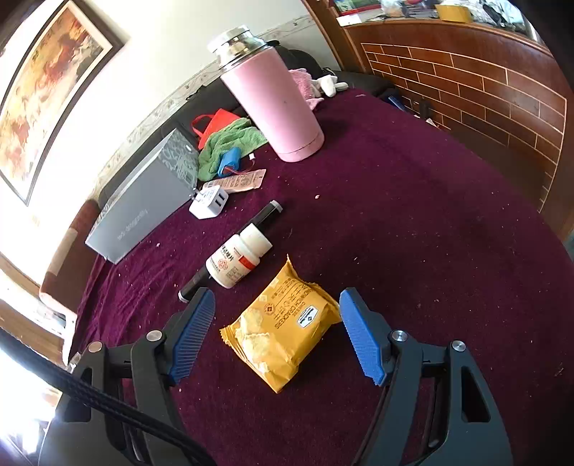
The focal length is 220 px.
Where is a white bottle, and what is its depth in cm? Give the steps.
Position in the image: (240, 253)
Edges: (214, 279), (262, 234)
Apparent size = √((262 - 214)² + (279 - 234)²) = 66 px
Real size ≈ 5.7 cm
Depth = focal length · real size / apparent size = 220 · 5.7 / 66 = 19.0 cm
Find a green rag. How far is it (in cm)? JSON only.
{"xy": [240, 134], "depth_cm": 38.0}
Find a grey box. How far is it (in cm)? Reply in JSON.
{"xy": [162, 181], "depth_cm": 32.6}
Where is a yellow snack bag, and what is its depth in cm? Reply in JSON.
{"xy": [283, 324], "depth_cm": 13.0}
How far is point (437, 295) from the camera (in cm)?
10.9
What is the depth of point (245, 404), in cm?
12.9
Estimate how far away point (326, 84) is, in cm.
30.3
